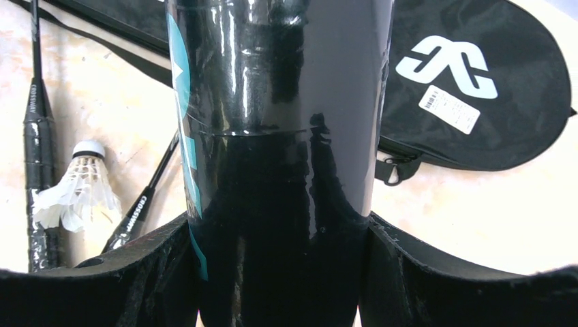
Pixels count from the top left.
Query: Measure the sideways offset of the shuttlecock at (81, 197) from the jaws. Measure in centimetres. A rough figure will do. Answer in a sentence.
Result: The off-center distance of the shuttlecock at (81, 197) from the gripper centerline is 17cm left.
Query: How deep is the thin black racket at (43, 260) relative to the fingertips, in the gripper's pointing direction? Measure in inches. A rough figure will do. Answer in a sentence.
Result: Along where the gripper points, the separation between its tips and the thin black racket at (43, 260) is 1in.
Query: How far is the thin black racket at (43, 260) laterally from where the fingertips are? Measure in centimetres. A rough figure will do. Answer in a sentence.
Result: The left/right displacement of the thin black racket at (43, 260) relative to the tool tip is 21cm left.
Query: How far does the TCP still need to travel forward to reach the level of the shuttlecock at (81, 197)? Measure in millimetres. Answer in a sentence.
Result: Measured along the approach axis, the fingertips are short of the shuttlecock at (81, 197) by 55mm.
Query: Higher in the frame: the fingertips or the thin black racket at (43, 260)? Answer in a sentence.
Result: In the frame, the fingertips appear higher than the thin black racket at (43, 260).
